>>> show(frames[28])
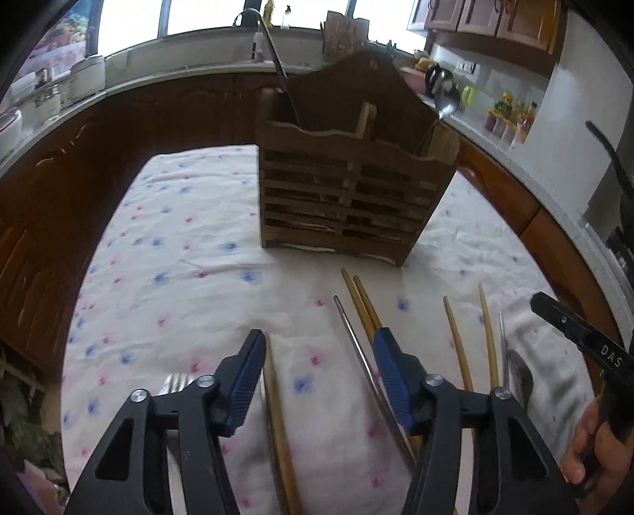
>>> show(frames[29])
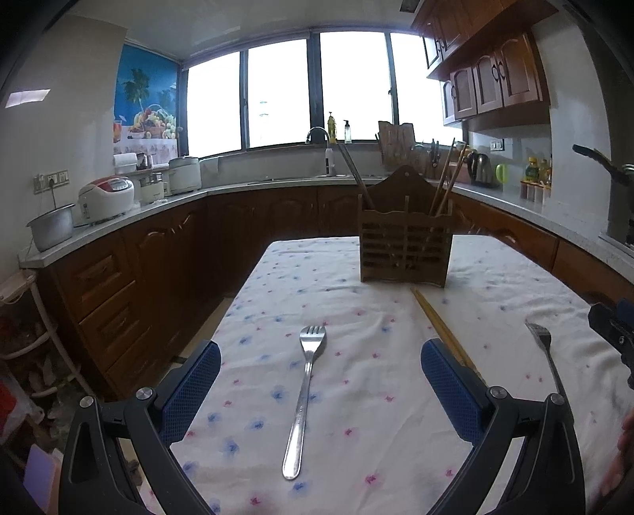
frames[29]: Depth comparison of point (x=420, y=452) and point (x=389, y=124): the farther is point (x=389, y=124).
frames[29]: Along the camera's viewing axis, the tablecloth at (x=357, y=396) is sixteen centimetres out.
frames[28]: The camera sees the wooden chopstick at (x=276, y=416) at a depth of thirteen centimetres.
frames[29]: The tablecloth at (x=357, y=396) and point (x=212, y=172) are two hundred eight centimetres apart.
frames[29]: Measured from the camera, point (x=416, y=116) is one hundred fifty-two centimetres away.
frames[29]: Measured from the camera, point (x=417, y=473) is ten centimetres away.
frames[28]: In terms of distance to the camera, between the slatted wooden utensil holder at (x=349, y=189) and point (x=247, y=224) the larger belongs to point (x=247, y=224).
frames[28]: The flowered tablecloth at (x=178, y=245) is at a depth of twenty-one centimetres.
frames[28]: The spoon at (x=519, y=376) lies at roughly sixteen centimetres from the camera.
